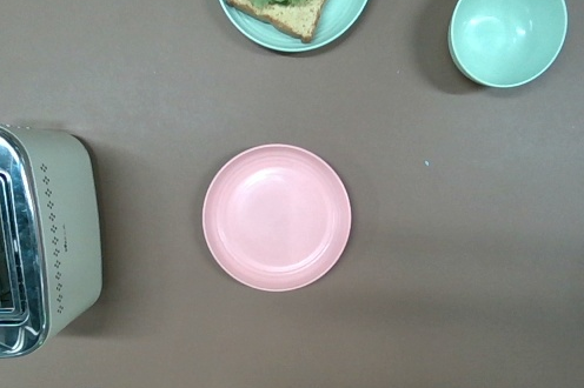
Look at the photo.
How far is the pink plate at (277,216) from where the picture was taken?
about 62.8 cm
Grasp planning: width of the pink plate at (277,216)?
about 20.3 cm
